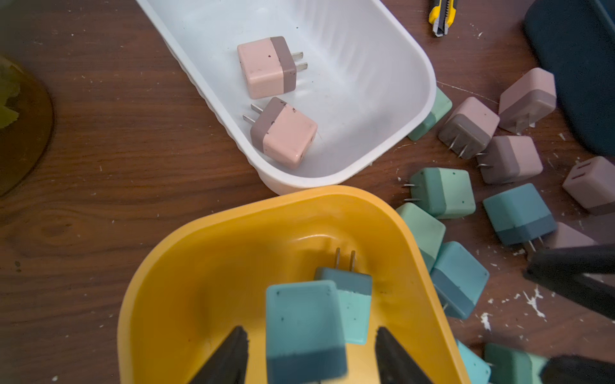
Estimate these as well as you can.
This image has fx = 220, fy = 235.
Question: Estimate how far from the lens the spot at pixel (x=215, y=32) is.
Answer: 9 inches.

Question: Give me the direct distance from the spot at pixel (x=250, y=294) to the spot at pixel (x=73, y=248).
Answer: 5 inches.

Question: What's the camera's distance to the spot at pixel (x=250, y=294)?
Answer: 7 inches.

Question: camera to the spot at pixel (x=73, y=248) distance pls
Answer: 6 inches.

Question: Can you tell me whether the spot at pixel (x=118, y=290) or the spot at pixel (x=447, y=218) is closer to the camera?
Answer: The spot at pixel (x=118, y=290).

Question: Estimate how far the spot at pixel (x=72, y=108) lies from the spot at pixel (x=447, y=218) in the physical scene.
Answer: 14 inches.

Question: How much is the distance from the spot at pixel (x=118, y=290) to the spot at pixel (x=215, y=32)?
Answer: 10 inches.

